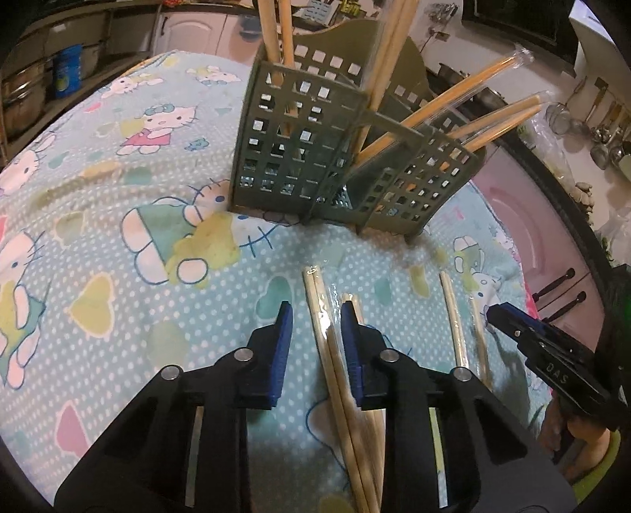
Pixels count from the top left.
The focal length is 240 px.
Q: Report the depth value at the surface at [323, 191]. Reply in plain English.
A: I'd say 6.6 inches.
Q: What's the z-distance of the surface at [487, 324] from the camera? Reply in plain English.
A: Approximately 7.9 inches.
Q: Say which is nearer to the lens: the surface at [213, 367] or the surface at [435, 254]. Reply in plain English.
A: The closer one is the surface at [213, 367].
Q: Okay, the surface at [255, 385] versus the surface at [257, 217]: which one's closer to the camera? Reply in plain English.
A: The surface at [255, 385] sits closer.
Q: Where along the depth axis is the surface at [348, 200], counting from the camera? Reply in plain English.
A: Its depth is about 7.4 inches.
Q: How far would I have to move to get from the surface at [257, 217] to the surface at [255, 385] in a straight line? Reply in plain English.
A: It comes to 4.8 inches.
